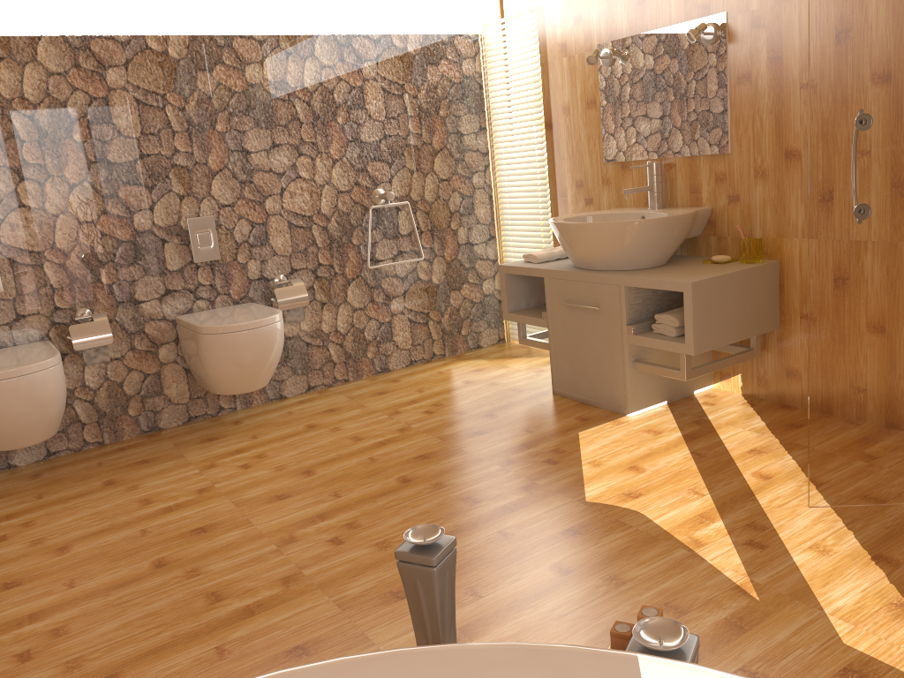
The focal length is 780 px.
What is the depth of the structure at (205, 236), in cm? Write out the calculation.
Opposite edges: (200, 216), (207, 261)
Physical span: about 20.4 cm
Span in pixels = sqrt((207 - 200)^2 + (261 - 216)^2) = 46 px
Depth = focal length * physical span / span in pixels = 780 * 20.4 / 46 = 345.9 cm
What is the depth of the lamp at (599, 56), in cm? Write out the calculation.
Opposite edges: (586, 57), (616, 57)
Physical span: about 13.1 cm
Span in pixels = 616 - 586 = 30 px
Depth = focal length * physical span / span in pixels = 780 * 13.1 / 30 = 340.6 cm
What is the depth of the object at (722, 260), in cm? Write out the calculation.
Opposite edges: (702, 261), (737, 259)
Physical span: about 13.8 cm
Span in pixels = sqrt((737 - 702)^2 + (261 - 259)^2) = 35 px
Depth = focal length * physical span / span in pixels = 780 * 13.8 / 35 = 307.5 cm
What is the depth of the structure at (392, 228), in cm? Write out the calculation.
Opposite edges: (379, 187), (379, 268)
Physical span: about 41.0 cm
Span in pixels = 268 - 187 = 81 px
Depth = focal length * physical span / span in pixels = 780 * 41.0 / 81 = 394.8 cm
